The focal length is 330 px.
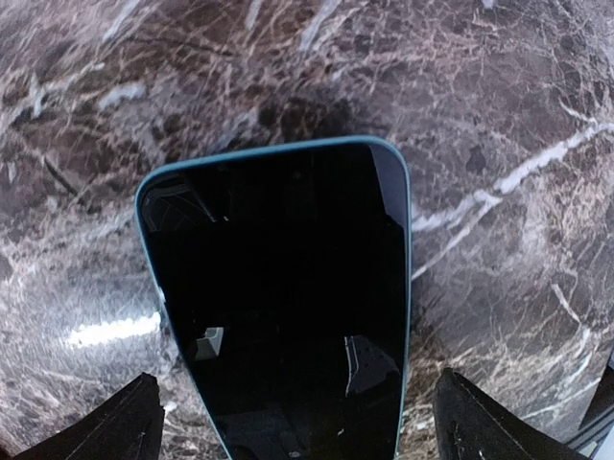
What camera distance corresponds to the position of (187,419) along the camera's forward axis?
0.112 m

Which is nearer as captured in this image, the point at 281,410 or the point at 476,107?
the point at 476,107

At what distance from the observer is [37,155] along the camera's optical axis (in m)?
0.078

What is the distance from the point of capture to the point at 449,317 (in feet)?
0.351

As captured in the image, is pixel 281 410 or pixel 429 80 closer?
pixel 429 80

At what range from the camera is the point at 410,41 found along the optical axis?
0.258 ft

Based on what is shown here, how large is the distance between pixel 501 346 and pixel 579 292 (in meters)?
0.051

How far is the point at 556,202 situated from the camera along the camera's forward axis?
98 millimetres

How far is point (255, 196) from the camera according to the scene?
0.083 meters

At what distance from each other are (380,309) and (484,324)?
0.051m

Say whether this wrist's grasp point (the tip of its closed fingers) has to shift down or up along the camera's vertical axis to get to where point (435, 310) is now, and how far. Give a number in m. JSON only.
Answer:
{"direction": "up", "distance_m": 0.024}

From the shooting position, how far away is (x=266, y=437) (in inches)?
4.43

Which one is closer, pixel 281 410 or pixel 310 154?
pixel 310 154

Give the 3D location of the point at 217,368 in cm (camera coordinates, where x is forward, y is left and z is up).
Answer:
(10.1, 2.7, -4.6)

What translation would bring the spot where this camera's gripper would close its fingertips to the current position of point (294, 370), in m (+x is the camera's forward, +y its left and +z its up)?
(0.008, 0.002, 0.006)

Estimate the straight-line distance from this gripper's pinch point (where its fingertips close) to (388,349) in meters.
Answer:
0.033

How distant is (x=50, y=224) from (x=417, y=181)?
0.377ft

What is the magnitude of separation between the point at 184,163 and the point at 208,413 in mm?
94

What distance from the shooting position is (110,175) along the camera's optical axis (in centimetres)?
8.3

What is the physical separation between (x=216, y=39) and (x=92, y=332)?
103 mm

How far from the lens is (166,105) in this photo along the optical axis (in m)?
0.079

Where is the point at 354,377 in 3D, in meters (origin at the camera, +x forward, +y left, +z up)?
(0.105, -0.019, -0.050)

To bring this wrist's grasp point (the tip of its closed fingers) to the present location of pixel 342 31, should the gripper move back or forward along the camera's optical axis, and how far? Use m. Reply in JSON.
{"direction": "back", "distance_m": 0.017}

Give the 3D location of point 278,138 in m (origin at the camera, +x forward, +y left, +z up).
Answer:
(0.084, 0.005, 0.024)

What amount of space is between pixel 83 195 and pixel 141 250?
0.025 meters
